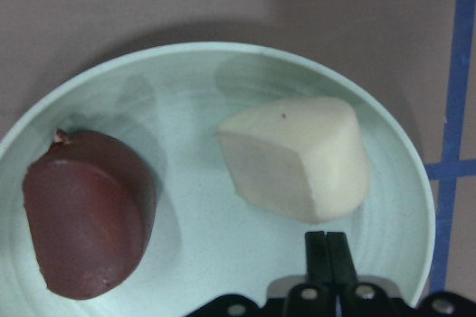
Input: If the gripper ignored the item closer to the image's top edge, which of the cream-white bun @ x=293, y=161 or the reddish-brown bun @ x=86, y=225 would it pick?
Output: The reddish-brown bun.
Input: If this photo were printed and then turned round through a full circle, which side would the reddish-brown bun @ x=86, y=225 be on, left or right?
Output: Left.
Input: If my eyes are on the cream-white bun @ x=293, y=161 and I'm where the camera is, should I glance left or right to spot the reddish-brown bun @ x=86, y=225?
Output: Left.
